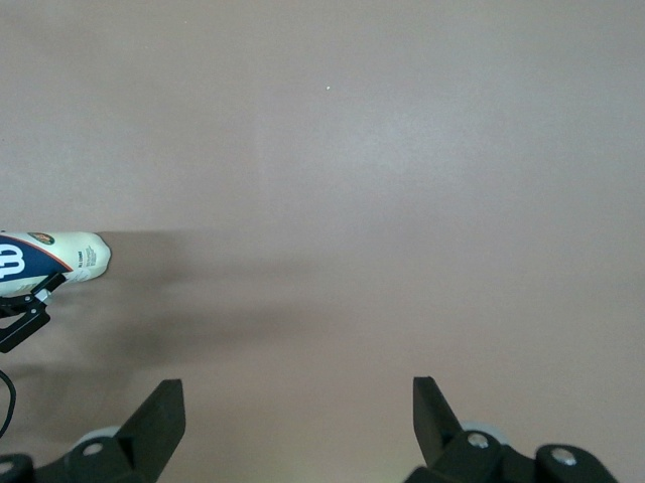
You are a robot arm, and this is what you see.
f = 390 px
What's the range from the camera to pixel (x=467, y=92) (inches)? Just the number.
22.4
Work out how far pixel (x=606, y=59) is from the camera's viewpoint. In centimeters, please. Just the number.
56.1
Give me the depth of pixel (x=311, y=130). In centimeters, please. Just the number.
57.7
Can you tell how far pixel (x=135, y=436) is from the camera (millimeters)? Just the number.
114
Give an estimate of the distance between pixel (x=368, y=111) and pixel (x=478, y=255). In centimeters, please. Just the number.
27.4
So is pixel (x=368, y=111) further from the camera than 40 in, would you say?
No
